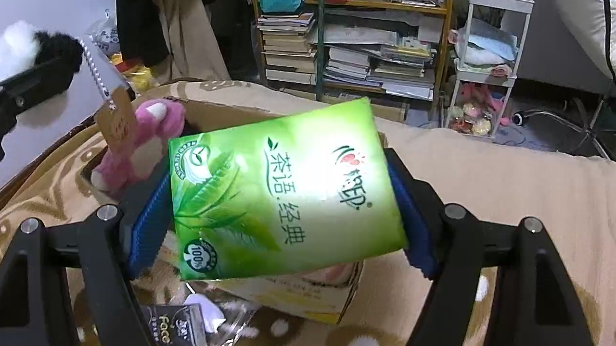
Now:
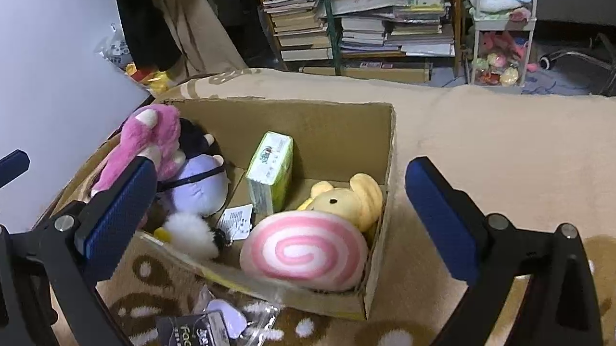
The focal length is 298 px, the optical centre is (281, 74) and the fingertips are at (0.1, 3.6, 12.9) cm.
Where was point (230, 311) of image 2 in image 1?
[208, 306]
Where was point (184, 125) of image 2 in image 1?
[185, 124]
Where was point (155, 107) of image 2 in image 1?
[164, 102]
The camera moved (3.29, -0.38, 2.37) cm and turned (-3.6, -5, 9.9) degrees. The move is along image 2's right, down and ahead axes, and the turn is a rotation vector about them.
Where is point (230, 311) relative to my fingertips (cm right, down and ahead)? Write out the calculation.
Match in image 1: (208, 306)
Lens distortion: too large to triangulate
Depth ≈ 19.3 cm
Right of the camera ≈ -4.4 cm
Down from the camera ≈ 20.5 cm
From the fingertips = (right, down, depth) - fingertips = (-4.4, 20.5, 19.3) - (0.1, 3.6, 12.9) = (-4.5, 16.9, 6.4) cm
Between the fingers? no
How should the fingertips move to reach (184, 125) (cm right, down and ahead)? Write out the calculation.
Match in image 1: (185, 124)
Lens distortion: small
With the camera's turn undone = (185, 124) rotated by (3.6, 5, -9.9) degrees = (222, 117)
Shift in x = 222 - 184 = 38 px
Pixels from centre = 222 - 281 = -59 px
Depth = (focal length × move right - pixels from centre × move ahead) / shift = (298 × 3.29 - (-59) × 2.37) / 38 = (980.42 - (-139.83)) / 38 = 1120.25 / 38 = 29.5 cm
Right of the camera ≈ -10.1 cm
Down from the camera ≈ 5.4 cm
From the fingertips = (right, down, depth) - fingertips = (-10.1, 5.4, 29.5) - (0.1, 3.6, 12.9) = (-10.2, 1.8, 16.6) cm
Between the fingers? no
